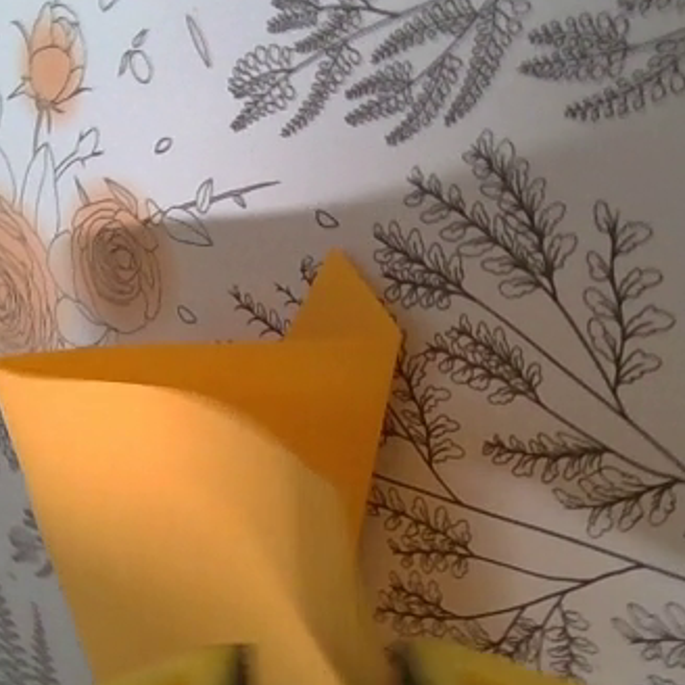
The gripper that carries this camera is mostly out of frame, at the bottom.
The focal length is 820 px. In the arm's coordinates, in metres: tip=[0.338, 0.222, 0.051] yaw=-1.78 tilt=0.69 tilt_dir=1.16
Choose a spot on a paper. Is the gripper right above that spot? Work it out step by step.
Paper: at (347, 293)
Where the gripper would land: (486, 542)
Gap right in the picture ~ -0.024 m
Gap up in the picture ~ 0.035 m
Picture right, in the arm's axes = (cos(yaw), sin(yaw)) = (cos(-1.78), sin(-1.78)) = (-0.208, -0.978)
Picture up, in the arm's axes = (-sin(yaw), cos(yaw)) = (0.978, -0.208)
Move = gap right * picture right + gap up * picture up = -0.024 * (-0.208, -0.978) + 0.035 * (0.978, -0.208) = (0.039, 0.016) m
Target = tip + move = (0.338, 0.222) + (0.039, 0.016) = (0.377, 0.238) m
Length of the move = sqrt(0.039**2 + 0.016**2) = 0.042 m
Lined up (within 0.02 m)? 0.042 >= 0.02, so no
